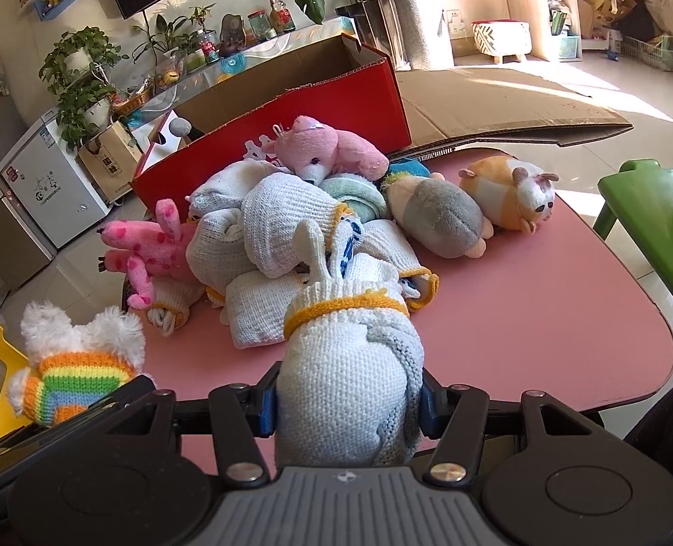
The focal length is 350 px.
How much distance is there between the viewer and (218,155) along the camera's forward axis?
0.337m

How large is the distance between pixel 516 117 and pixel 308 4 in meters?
1.325

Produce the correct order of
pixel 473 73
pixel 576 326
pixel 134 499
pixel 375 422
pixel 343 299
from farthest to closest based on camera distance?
pixel 473 73 → pixel 576 326 → pixel 343 299 → pixel 375 422 → pixel 134 499

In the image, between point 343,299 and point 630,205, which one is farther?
point 630,205

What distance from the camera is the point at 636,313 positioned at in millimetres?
205

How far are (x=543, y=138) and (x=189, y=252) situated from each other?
47.3 centimetres

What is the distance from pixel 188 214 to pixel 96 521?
380 millimetres

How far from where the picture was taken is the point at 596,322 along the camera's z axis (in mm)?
217

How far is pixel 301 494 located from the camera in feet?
0.162

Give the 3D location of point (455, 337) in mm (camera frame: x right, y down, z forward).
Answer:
(93, 50, 256)

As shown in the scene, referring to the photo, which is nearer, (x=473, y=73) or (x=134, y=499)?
(x=134, y=499)

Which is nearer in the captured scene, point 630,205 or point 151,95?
point 630,205

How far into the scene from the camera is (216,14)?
135.8 centimetres

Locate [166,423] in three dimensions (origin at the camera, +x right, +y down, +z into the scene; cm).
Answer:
(-4.1, 3.5, 7.0)

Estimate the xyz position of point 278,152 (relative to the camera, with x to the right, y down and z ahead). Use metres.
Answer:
(-0.050, -0.104, 0.286)

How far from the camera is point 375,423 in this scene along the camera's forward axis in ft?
0.306

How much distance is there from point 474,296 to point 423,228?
0.235 ft

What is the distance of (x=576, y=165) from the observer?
727 millimetres

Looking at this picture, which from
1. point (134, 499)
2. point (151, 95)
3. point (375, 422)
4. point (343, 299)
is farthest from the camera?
point (151, 95)

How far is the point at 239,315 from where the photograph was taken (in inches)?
11.17

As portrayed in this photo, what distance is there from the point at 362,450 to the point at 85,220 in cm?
208.3

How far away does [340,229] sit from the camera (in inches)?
5.55

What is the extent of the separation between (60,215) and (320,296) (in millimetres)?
2122
